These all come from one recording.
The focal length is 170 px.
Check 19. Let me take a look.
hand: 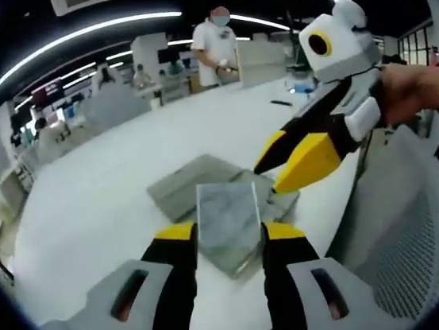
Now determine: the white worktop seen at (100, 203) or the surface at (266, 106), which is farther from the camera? the surface at (266, 106)
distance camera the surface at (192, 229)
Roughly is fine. 10 cm
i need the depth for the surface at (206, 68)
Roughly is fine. 147 cm
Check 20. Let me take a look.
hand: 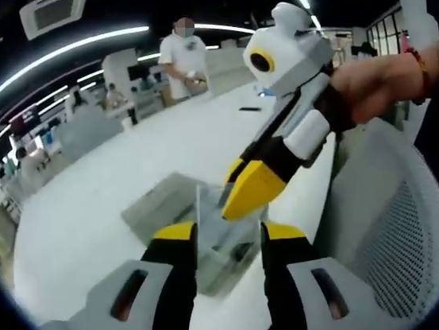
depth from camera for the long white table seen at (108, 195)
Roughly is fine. 43 cm
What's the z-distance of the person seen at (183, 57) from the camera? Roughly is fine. 138 cm
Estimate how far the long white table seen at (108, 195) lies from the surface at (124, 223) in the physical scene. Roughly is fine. 16 cm
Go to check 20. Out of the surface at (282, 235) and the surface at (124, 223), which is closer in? the surface at (282, 235)
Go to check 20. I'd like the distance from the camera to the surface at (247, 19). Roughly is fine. 360 cm
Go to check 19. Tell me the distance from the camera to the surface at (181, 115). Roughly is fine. 84 cm
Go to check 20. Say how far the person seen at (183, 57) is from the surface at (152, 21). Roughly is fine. 328 cm
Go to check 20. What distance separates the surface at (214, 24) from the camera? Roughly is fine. 361 cm
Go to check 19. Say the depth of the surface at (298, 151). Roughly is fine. 10 cm
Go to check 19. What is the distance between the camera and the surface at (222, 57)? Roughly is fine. 141 cm
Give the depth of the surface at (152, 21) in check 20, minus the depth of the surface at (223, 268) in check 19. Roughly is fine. 273 cm
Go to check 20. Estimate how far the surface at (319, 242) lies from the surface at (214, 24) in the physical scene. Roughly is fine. 533 cm
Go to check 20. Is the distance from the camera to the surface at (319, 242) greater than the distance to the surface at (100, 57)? no
